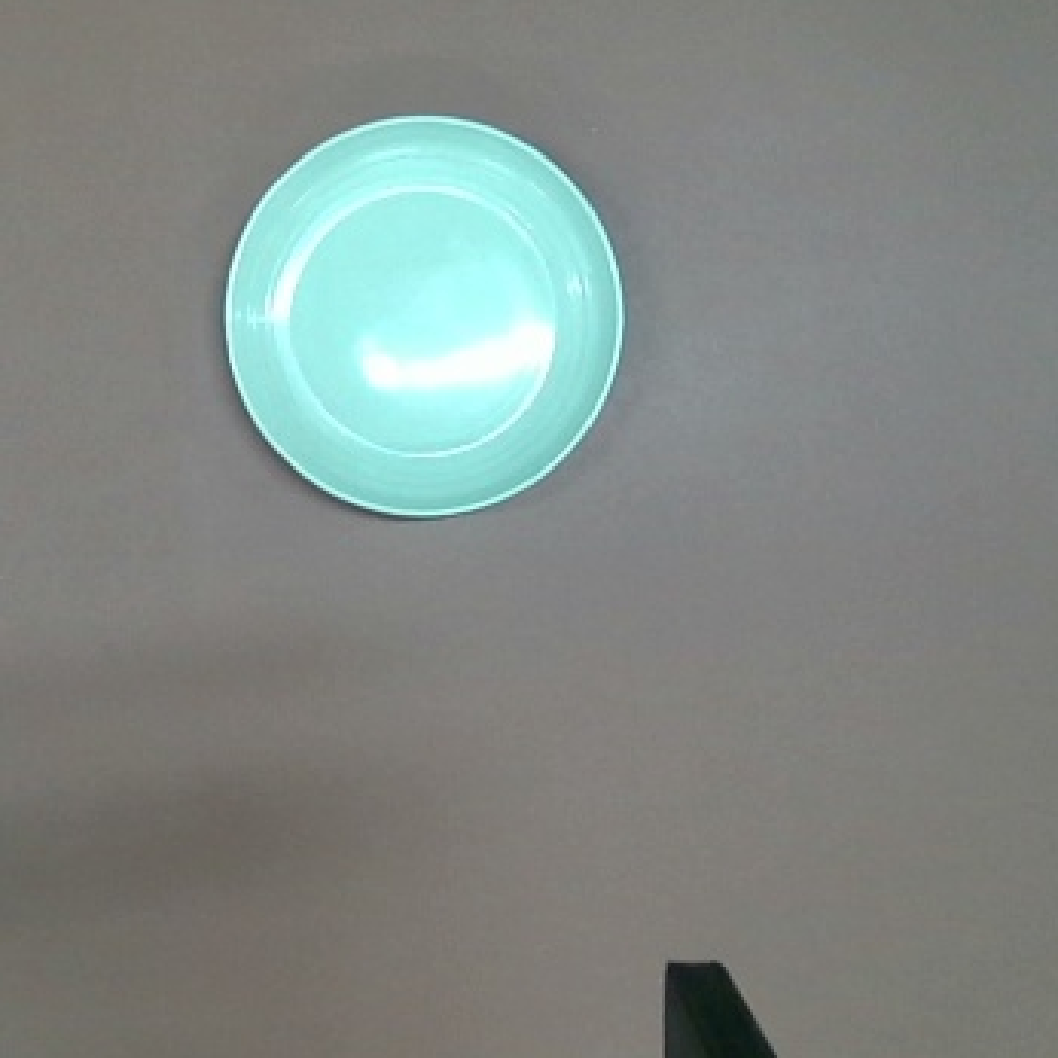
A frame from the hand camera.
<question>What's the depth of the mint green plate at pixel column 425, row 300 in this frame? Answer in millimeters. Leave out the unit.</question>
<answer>605</answer>
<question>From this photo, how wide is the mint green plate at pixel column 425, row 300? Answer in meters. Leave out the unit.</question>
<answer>0.198</answer>
